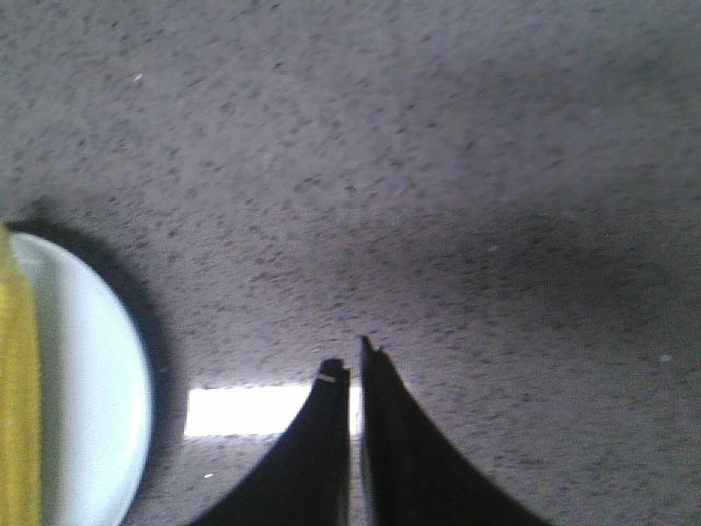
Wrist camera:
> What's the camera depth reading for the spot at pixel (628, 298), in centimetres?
25.0
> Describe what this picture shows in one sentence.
A dark speckled surface seen from above, with part of a pale plate and a long yellow object at the left edge, a bright white rectangular patch, and dark gripper fingers at the bottom.
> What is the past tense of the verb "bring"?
Brought
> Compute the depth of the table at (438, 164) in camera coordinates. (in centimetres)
26.5
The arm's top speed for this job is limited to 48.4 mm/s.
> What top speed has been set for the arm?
48.4 mm/s
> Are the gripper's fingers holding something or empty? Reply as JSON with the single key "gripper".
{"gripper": "empty"}
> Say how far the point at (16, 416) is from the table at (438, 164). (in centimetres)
23.7
